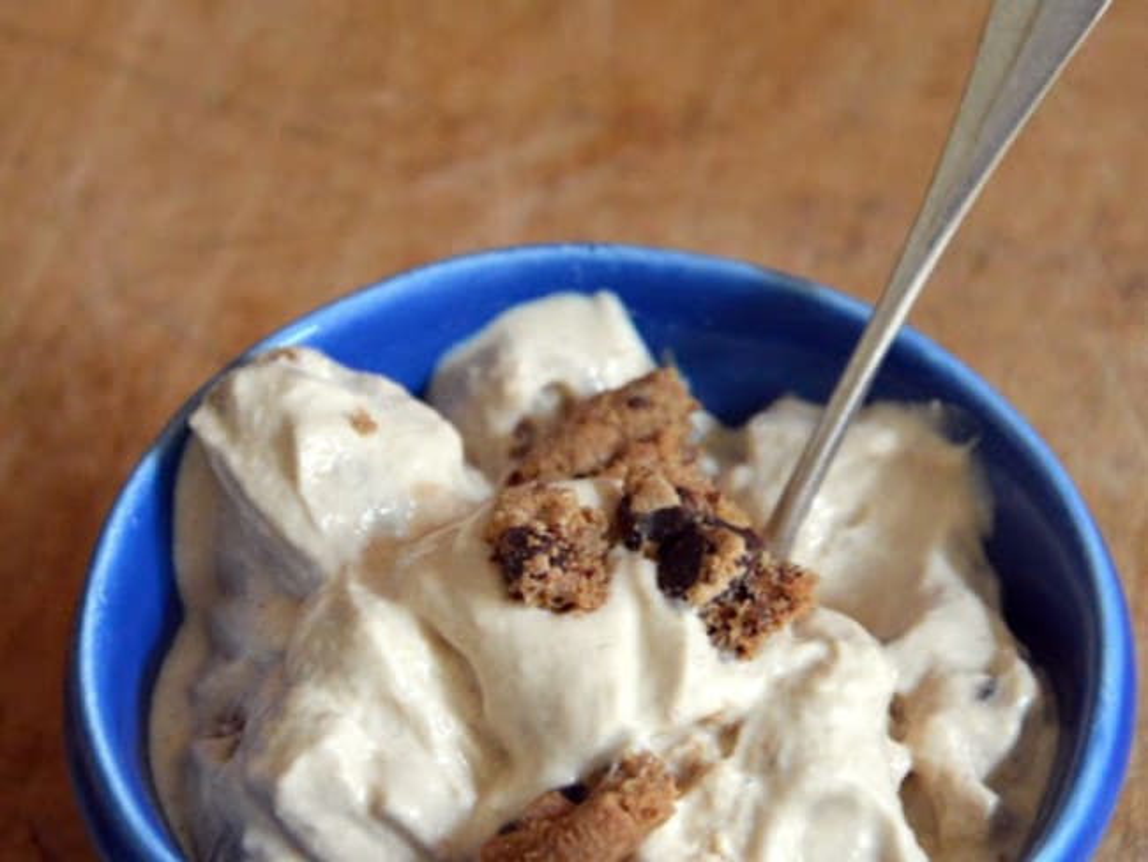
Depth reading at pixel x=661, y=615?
roughly 260 mm

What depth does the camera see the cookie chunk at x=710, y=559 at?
roughly 259 mm

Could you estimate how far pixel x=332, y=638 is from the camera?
roughly 264 mm

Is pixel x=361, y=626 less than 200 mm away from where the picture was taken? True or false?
false

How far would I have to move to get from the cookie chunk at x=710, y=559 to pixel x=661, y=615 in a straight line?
roughly 8 mm

